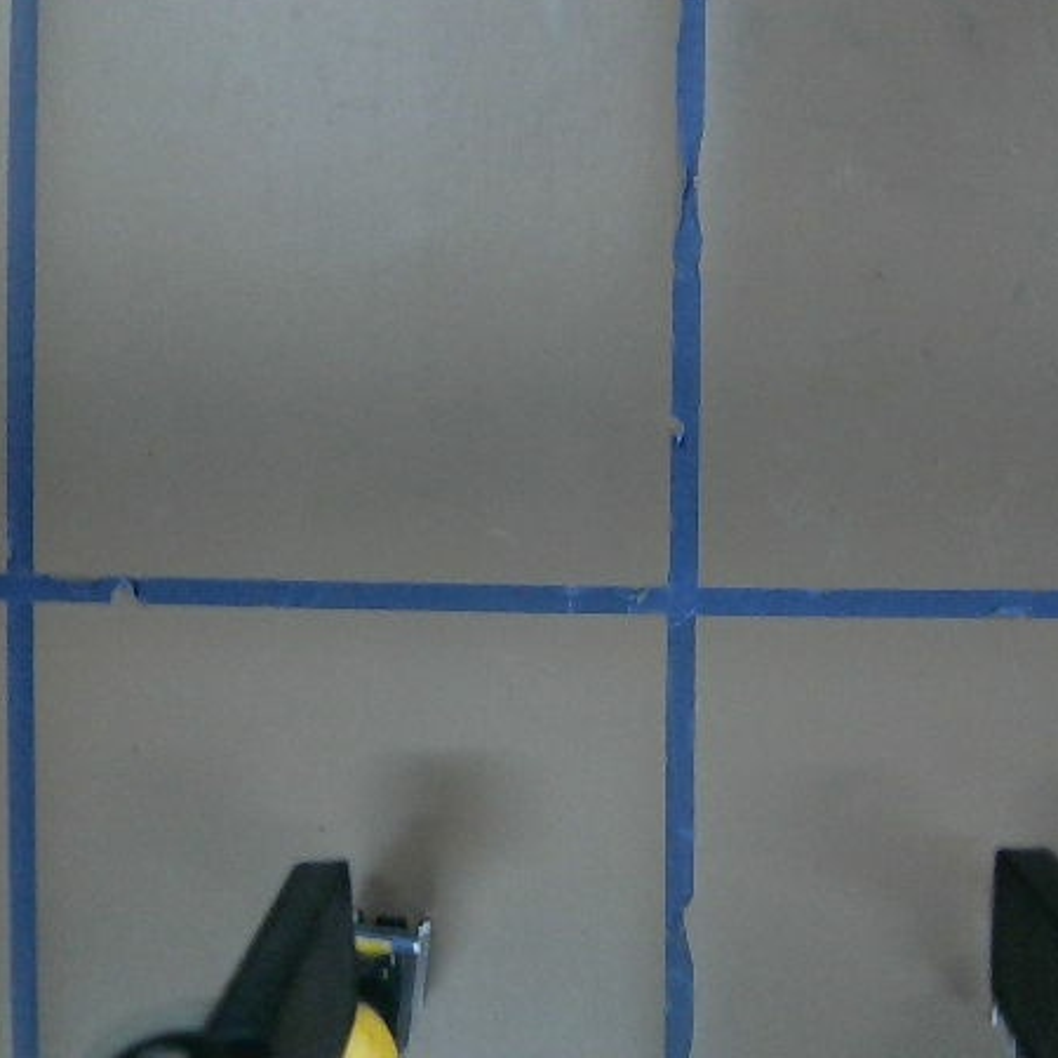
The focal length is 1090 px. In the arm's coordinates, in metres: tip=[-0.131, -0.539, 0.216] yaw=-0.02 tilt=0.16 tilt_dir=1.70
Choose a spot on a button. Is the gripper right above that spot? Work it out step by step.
Button: at (384, 983)
Spot straight below the gripper: (638, 684)
Gap right in the picture: about -0.084 m
Gap up in the picture: about -0.092 m
Picture right, in the arm's axes = (cos(yaw), sin(yaw)) = (cos(-0.02), sin(-0.02)) = (1.000, -0.020)
Picture up, in the arm's axes = (-sin(yaw), cos(yaw)) = (0.020, 1.000)
Move = gap right * picture right + gap up * picture up = -0.084 * (1.000, -0.020) + (-0.092) * (0.020, 1.000) = (-0.086, -0.090) m
Target = tip + move = (-0.131, -0.539) + (-0.086, -0.090) = (-0.217, -0.629) m
Distance to move = sqrt((-0.086)^2 + (-0.090)^2) = 0.124 m
Lined up (within 0.02 m)? 0.124 >= 0.02, so no
